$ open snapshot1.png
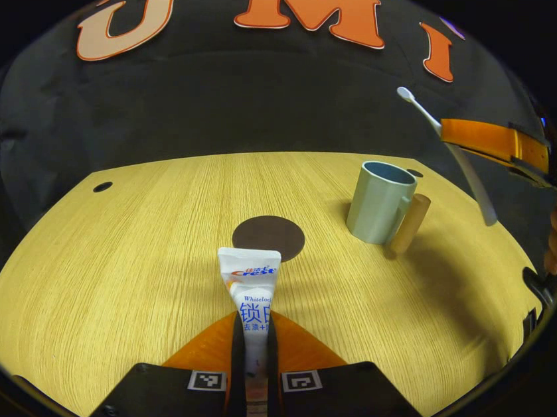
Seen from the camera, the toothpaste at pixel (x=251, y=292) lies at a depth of 13.6 cm.
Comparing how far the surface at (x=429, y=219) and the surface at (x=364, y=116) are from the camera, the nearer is the surface at (x=429, y=219).
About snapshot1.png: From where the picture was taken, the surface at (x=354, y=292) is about 21.3 cm away.
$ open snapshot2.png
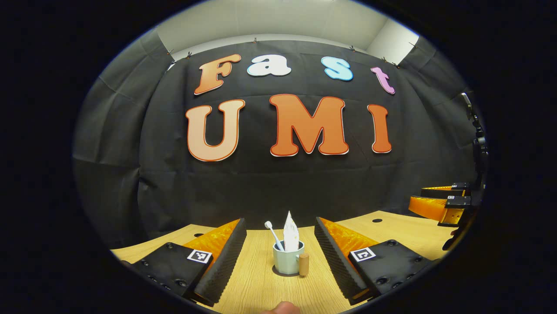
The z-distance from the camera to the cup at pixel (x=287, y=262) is 25.9 cm.
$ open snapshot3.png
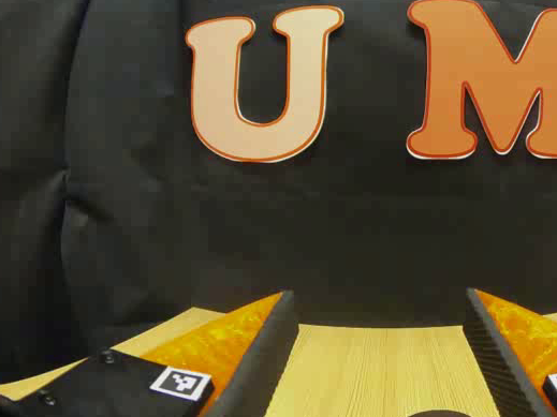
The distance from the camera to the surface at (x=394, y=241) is 58.1 cm.
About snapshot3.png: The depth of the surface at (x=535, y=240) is 50.7 cm.
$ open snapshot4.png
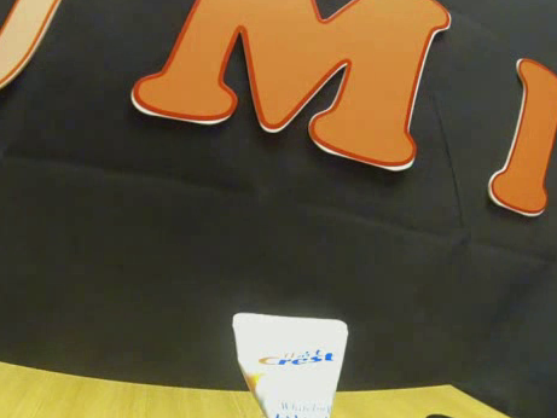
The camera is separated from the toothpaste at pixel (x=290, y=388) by 13.3 cm.
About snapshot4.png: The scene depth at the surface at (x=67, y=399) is 40.0 cm.
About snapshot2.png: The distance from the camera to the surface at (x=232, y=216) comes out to 56.3 cm.
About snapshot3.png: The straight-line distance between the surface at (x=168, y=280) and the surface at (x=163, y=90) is 44.5 cm.
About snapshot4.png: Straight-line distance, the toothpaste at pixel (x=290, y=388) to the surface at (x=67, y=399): 44.2 cm.
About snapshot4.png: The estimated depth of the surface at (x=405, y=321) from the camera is 55.7 cm.
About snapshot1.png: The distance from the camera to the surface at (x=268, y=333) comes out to 10.6 cm.
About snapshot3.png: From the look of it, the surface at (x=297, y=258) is 63.6 cm from the camera.
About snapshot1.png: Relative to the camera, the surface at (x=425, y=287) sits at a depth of 21.4 cm.
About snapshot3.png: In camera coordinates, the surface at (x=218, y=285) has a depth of 69.8 cm.
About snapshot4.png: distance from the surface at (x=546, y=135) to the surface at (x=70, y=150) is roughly 77.6 cm
